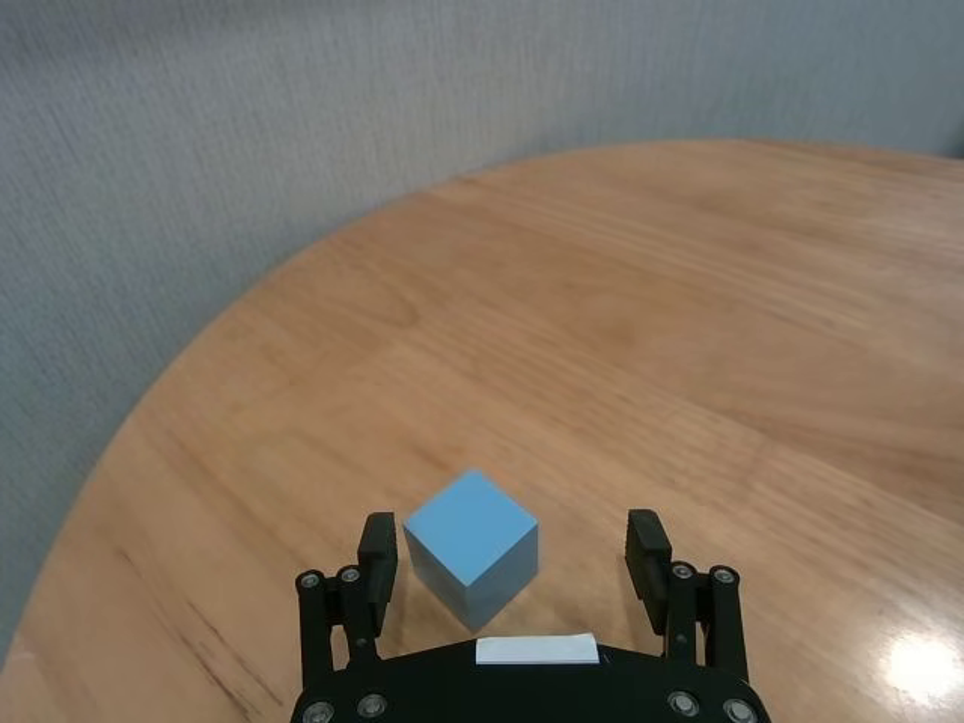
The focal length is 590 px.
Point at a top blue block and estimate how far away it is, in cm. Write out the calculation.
Pixel: (470, 523)
Edge pixels: (437, 557), (502, 492)
Apparent size = sqrt((502 - 437)^2 + (557 - 492)^2) = 92 px
Physical size ≈ 2.8 cm
Distance = focal length * physical size / apparent size = 590 * 2.8 / 92 = 18.0 cm
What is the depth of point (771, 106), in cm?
60.2
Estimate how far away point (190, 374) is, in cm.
28.6
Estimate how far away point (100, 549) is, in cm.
21.5
